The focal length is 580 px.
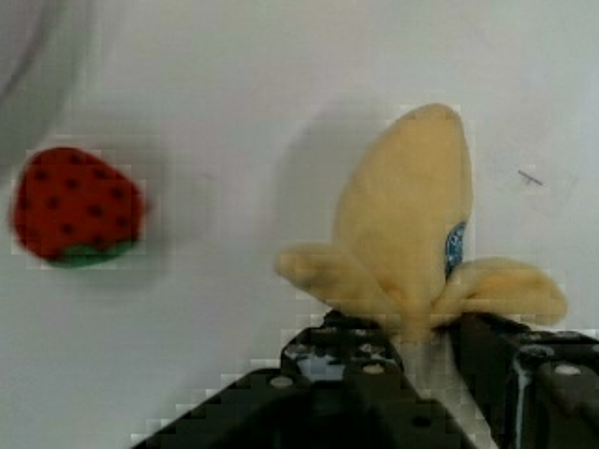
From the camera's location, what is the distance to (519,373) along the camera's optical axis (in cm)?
12.3

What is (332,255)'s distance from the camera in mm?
164

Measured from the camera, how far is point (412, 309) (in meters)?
0.159

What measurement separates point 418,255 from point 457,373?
1.34 inches

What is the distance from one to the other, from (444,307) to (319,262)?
3.6 centimetres

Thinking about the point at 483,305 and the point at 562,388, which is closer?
the point at 562,388

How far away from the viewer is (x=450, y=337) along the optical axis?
0.526ft

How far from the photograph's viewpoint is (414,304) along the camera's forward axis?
16.0cm

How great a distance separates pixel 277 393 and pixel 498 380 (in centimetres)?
5.9

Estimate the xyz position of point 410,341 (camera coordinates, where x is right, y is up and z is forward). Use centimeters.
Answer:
(3.1, -3.2, 15.9)

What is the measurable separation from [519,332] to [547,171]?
0.077 m

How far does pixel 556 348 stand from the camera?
128 millimetres

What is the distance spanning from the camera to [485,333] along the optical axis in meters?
0.142

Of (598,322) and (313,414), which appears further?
(598,322)

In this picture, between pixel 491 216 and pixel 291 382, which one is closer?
pixel 291 382

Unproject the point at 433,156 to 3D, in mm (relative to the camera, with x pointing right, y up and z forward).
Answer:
(39, 20, 169)

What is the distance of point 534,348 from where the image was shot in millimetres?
127

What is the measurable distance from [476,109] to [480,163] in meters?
0.019

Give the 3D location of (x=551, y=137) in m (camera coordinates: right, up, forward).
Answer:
(0.085, 0.029, 0.195)

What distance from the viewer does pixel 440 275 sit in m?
0.164

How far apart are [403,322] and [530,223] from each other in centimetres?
6.5
